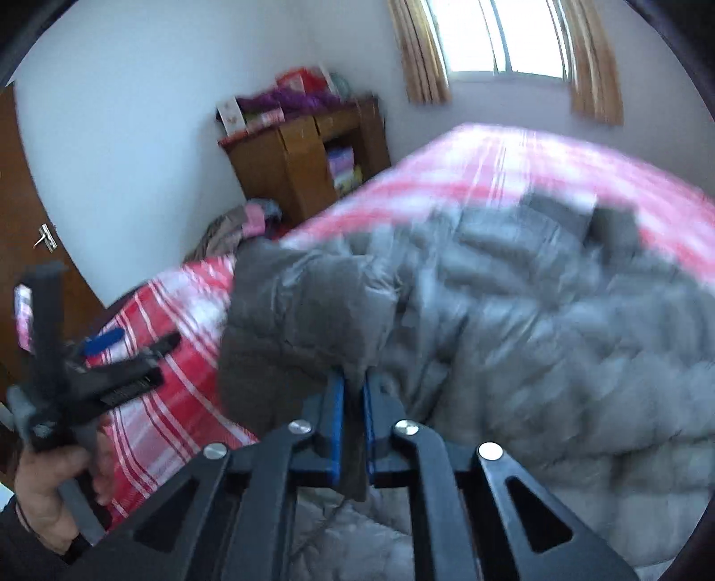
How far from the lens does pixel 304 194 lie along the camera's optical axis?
4.912 feet

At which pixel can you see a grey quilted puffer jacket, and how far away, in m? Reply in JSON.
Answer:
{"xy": [514, 322], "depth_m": 0.171}

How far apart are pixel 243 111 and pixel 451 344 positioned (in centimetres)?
178.8

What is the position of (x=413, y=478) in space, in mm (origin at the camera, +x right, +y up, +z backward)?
(18, -48, -63)

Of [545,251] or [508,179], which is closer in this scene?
[545,251]

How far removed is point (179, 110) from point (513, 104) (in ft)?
7.077

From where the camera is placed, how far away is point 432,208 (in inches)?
16.14

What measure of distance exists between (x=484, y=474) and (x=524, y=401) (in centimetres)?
10.6

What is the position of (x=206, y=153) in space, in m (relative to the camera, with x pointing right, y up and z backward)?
(-0.906, 0.965, -1.383)

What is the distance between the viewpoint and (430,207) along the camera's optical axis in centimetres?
41.5

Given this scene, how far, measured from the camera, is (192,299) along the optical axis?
1.153ft

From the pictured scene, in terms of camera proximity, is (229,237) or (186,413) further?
(229,237)

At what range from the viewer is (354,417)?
11.1 cm

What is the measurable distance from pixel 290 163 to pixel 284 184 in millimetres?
143

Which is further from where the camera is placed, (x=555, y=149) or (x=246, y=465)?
(x=555, y=149)

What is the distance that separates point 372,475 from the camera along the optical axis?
66 mm

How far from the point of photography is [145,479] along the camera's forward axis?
0.161 m

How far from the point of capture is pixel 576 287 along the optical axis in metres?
0.198
